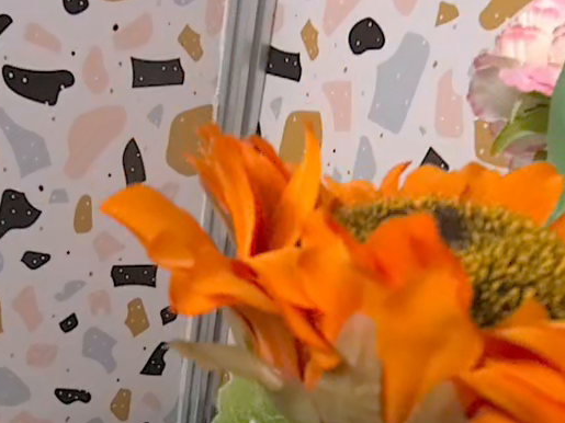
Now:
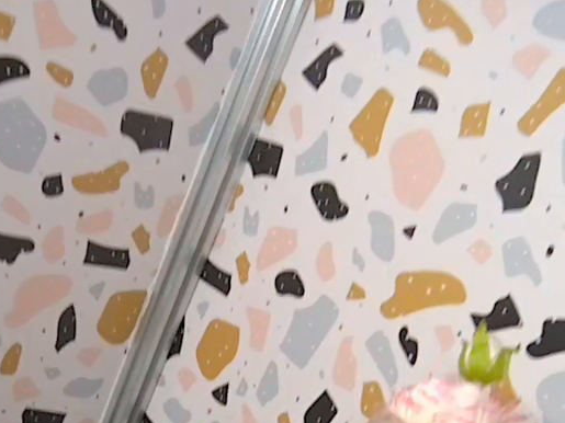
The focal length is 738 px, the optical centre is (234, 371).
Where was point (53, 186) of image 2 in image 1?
[75, 0]
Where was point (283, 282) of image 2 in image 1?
[358, 37]
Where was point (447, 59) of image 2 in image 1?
out of view
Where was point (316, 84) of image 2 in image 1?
out of view
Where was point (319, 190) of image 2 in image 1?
out of view
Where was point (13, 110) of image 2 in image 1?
out of view
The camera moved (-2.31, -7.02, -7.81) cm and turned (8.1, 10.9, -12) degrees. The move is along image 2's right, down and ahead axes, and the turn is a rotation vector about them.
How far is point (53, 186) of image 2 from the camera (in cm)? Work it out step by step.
In image 1: (75, 0)
Lens distortion: small, but non-square pixels can throw off triangulation
Depth ≈ 68.6 cm
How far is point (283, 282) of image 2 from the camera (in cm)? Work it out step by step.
In image 1: (358, 37)
Lens distortion: small, but non-square pixels can throw off triangulation
Depth ≈ 71.3 cm
